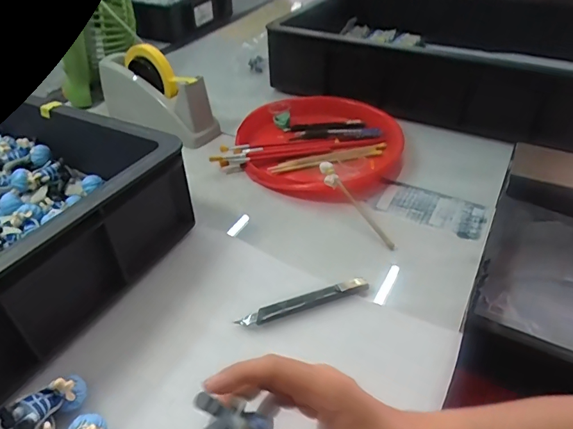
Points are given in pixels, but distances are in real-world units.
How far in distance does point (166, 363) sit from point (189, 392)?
37 millimetres

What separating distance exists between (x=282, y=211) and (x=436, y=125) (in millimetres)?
366

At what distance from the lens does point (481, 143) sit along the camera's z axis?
71.6 cm

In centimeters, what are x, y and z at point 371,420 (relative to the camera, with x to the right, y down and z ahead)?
(5.0, 12.0, 25.1)

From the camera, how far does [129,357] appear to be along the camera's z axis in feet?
1.301

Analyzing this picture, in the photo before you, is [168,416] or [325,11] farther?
[325,11]

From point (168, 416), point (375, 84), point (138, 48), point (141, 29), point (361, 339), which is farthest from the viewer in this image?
point (141, 29)

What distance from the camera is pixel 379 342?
15.78 inches

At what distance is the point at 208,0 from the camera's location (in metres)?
1.203

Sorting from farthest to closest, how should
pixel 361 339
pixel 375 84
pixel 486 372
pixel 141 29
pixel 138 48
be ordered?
pixel 141 29 > pixel 375 84 > pixel 138 48 > pixel 486 372 > pixel 361 339

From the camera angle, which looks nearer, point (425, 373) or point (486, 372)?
point (425, 373)

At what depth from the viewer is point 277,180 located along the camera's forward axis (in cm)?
60.6

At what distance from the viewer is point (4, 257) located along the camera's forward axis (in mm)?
337

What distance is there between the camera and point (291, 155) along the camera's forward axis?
663 millimetres

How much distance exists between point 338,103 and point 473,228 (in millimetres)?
356

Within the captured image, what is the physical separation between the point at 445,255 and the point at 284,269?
0.606 feet

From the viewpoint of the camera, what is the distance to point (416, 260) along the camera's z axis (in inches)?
18.70

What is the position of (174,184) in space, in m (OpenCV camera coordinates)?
(-0.127, -0.034, 0.486)

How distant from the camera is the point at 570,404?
31.3cm

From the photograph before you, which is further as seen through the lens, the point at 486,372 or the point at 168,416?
the point at 486,372

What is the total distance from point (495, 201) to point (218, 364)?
42.0 centimetres

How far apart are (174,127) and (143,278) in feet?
1.045

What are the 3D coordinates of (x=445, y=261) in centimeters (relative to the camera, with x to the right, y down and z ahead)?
(17.8, 5.3, 48.1)
